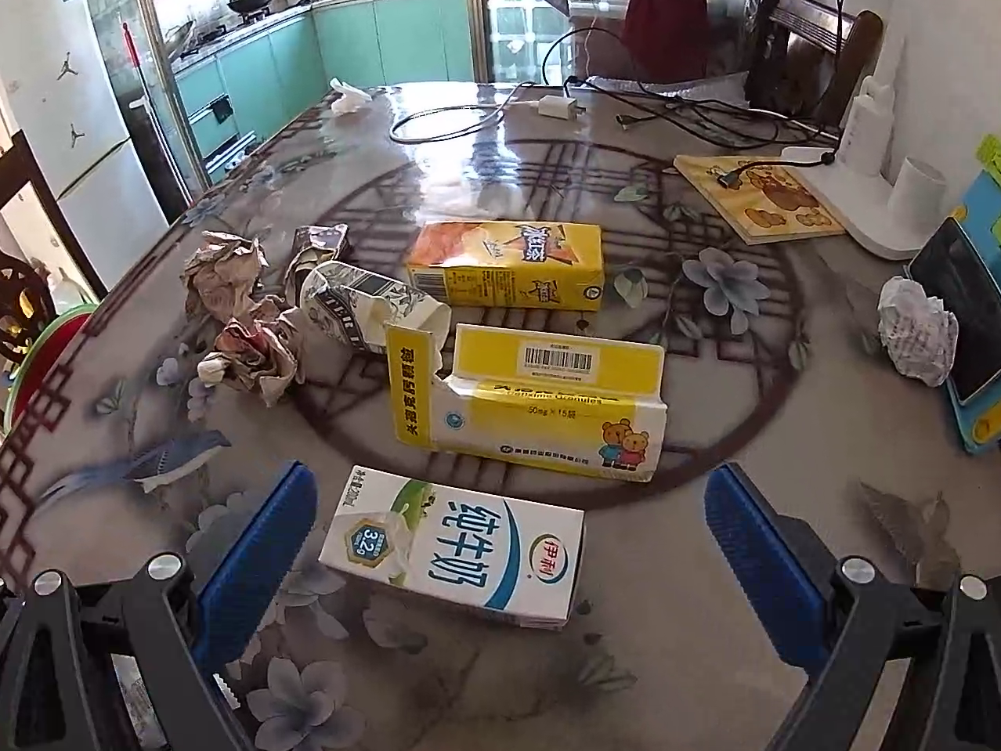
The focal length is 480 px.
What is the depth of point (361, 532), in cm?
19.3
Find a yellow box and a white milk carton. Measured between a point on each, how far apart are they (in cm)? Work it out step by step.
Yellow box: pixel (511, 264), depth ≈ 31.4 cm
White milk carton: pixel (502, 557), depth ≈ 18.5 cm
Difference across the image ≈ 13.9 cm
Depth difference = 31.4 - 18.5 = 12.9 cm
Total distance = √(difference across the image² + depth difference²) = √(13.9² + 12.9²) = 19.0 cm
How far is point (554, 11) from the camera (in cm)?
98.9
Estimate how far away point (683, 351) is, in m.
0.305
